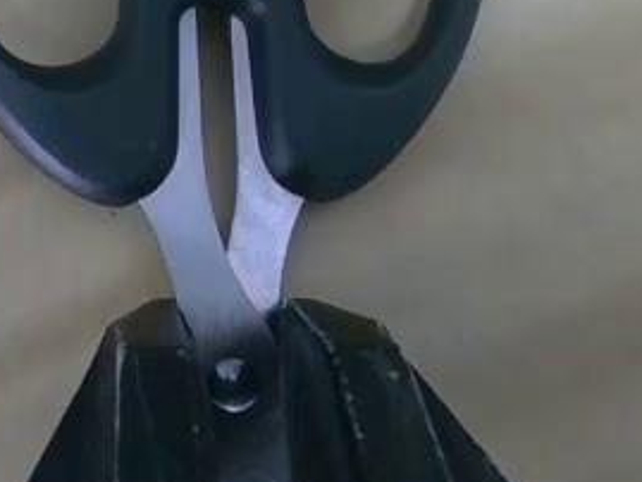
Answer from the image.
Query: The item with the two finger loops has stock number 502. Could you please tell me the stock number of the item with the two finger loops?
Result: 502
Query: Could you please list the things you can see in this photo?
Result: Scissors, dark gripper fingers, a plain beige surface
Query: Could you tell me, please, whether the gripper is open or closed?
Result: The gripper looks closed, with its fingers close together around the item between them.
Query: Determine the distance from the surface at <149, 13> to the black scissors located at <204, 34>.
Result: 0.3 inches.
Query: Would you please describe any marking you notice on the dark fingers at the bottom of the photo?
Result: They have pale scuffs and scratch-like lines along their edges.
Query: Please compare the surface at <373, 349> and the surface at <32, 184> and say which is nearer to the camera.
Result: The surface at <373, 349>.
Query: Camera distance of the black scissors located at <204, 34>?
Result: 4.1 inches.
